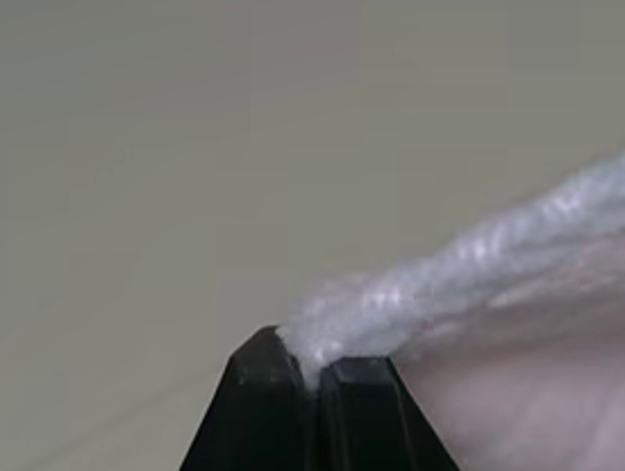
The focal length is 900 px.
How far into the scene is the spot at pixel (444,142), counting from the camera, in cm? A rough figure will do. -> 42 cm
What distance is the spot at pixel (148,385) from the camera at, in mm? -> 375 mm
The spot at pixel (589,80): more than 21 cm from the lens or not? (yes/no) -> yes
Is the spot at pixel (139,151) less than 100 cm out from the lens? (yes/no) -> yes
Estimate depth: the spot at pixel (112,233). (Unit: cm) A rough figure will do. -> 45 cm
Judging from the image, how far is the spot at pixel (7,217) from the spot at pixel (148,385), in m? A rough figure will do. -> 0.18 m
